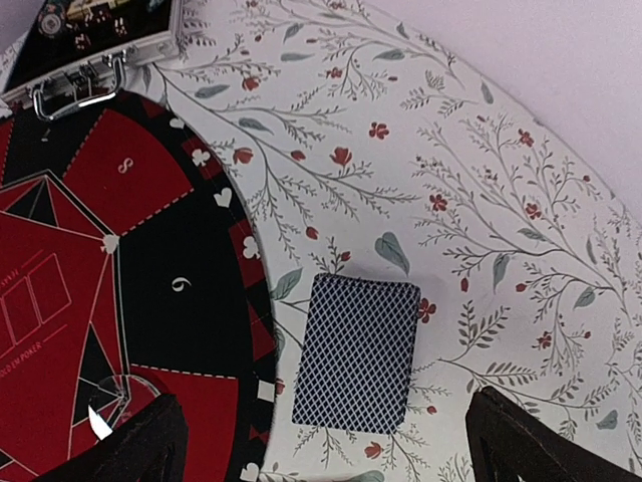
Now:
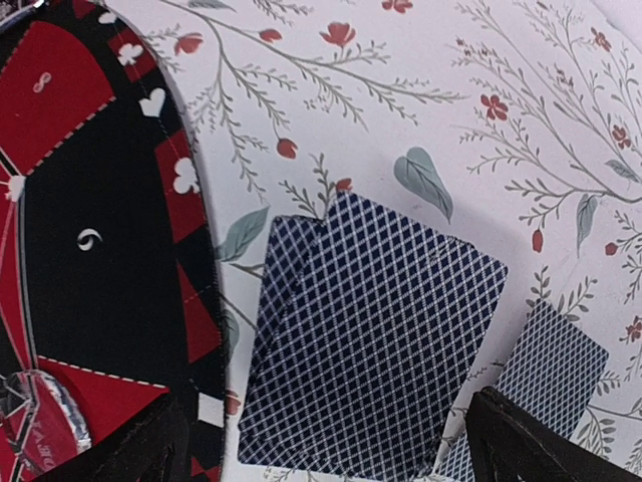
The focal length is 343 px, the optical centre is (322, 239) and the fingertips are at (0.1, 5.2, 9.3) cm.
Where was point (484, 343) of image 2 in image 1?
[431, 348]
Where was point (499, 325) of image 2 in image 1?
[439, 336]
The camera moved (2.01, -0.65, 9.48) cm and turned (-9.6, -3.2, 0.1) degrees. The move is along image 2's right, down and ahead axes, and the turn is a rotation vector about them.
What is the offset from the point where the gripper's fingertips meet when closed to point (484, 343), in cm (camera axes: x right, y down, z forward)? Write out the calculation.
Match in image 1: (431, 348)
Lens distortion: noticeable, but triangulation still works here
Corrected for the turn = (431, 348) rotated by (9.6, 3.2, -0.1) degrees = (448, 289)
Parallax in y = 289 - 343 = -54 px
Pixels from centre = 289 - 239 = 50 px
Depth = (focal length * move down - pixels from centre * move ahead) / parallax = (343 * (-0.65) - 50 * 9.48) / (-54) = (-222.95 - 474) / (-54) = -696.95 / (-54) = 12.9 cm
Right of the camera ~ 6.8 cm
Down from the camera ~ 4.4 cm
From the fingertips = (right, down, depth) - fingertips = (6.8, 4.4, 12.9) - (0.1, 5.2, 9.3) = (6.7, -0.8, 3.6) cm
Would the fingertips close on that exact spot? no
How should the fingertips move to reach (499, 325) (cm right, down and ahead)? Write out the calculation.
Match in image 1: (439, 336)
Lens distortion: noticeable, but triangulation still works here
Corrected for the turn = (439, 336) rotated by (9.6, 3.2, -0.1) degrees = (457, 277)
Parallax in y = 277 - 325 = -48 px
Pixels from centre = 277 - 239 = 38 px
Depth = (focal length * move down - pixels from centre * move ahead) / parallax = (343 * (-0.65) - 38 * 9.48) / (-48) = (-222.95 - 360.24) / (-48) = -583.19 / (-48) = 12.1 cm
Right of the camera ~ 7.0 cm
Down from the camera ~ 3.4 cm
From the fingertips = (right, down, depth) - fingertips = (7.0, 3.4, 12.1) - (0.1, 5.2, 9.3) = (6.9, -1.8, 2.8) cm
Would the fingertips close on that exact spot? no
